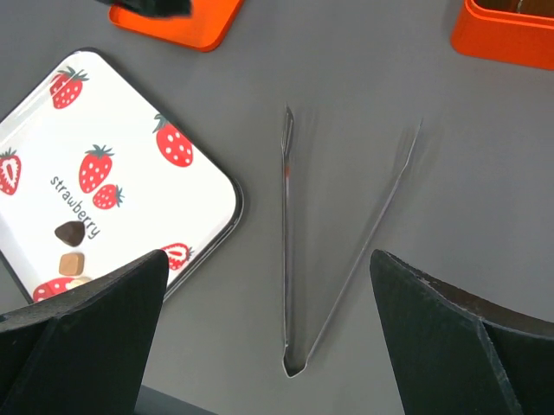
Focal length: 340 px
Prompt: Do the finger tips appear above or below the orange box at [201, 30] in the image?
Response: below

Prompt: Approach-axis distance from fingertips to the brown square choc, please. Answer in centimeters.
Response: 12.3

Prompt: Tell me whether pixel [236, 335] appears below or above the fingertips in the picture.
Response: below

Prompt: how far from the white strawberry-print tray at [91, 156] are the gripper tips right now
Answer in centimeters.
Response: 37.7

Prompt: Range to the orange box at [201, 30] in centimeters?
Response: 44.3

